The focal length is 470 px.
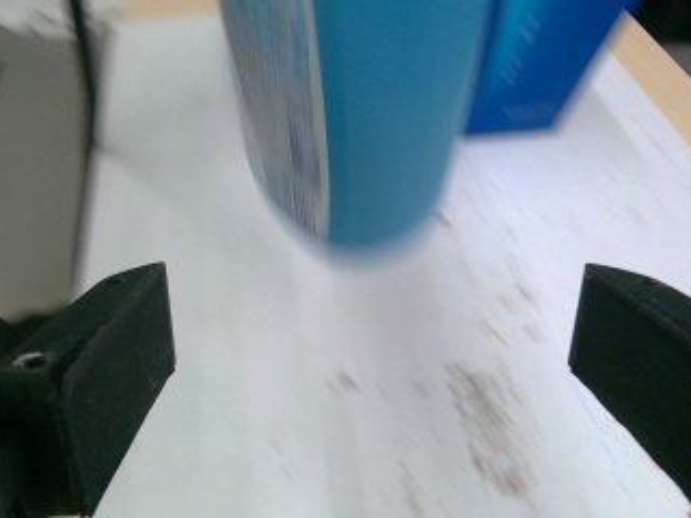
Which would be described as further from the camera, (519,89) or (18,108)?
(18,108)

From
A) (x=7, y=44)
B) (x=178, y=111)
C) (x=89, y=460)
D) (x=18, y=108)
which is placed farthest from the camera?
(x=7, y=44)

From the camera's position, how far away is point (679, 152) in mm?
413

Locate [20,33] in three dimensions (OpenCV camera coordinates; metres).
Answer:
(-1.053, -0.731, 1.464)

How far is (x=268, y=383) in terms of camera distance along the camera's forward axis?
0.897ft

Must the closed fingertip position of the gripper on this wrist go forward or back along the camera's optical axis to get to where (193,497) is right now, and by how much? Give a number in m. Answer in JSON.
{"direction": "forward", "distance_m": 0.125}

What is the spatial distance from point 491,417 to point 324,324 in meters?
0.11

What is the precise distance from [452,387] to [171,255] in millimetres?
202

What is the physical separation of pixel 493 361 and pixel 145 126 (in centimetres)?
32.3

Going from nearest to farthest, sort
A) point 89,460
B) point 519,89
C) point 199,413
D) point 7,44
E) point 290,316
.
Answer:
point 89,460 → point 199,413 → point 290,316 → point 519,89 → point 7,44

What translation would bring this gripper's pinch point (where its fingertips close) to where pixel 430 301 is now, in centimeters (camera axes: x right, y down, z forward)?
(5.2, 1.9, 20.0)

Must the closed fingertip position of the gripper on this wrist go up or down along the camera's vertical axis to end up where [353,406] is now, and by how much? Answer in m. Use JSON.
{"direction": "down", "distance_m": 0.077}

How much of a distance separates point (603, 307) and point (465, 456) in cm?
19.8

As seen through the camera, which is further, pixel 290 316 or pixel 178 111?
pixel 178 111

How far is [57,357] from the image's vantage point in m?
0.06

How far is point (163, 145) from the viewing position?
1.219ft

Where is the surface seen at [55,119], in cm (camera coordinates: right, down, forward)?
(-81.2, -38.9, 127.0)

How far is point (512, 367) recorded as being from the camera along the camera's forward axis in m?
0.29

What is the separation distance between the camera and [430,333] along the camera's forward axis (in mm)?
299

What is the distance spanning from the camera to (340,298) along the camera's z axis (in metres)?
0.31

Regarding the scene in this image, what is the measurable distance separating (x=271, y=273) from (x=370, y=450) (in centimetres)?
12.8

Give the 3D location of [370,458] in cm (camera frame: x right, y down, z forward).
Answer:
(1.3, 10.9, 25.5)

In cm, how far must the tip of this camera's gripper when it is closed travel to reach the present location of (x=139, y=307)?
5.1

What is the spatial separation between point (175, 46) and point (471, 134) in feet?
0.96

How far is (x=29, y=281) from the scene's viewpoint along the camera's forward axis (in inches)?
39.59

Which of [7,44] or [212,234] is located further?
[7,44]

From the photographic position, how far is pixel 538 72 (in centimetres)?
35.3
